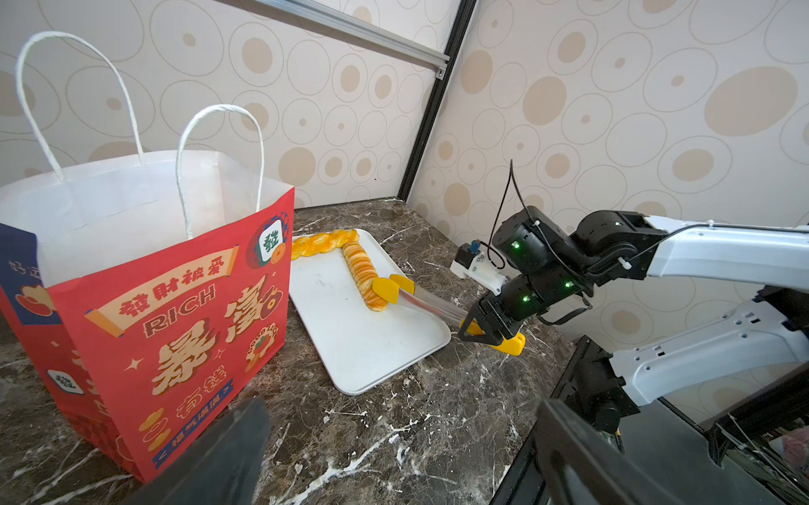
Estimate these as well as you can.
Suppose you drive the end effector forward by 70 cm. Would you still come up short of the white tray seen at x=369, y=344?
No.
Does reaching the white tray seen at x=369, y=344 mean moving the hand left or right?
Left.
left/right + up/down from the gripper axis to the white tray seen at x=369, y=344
5.9 cm left, then 28.8 cm down.
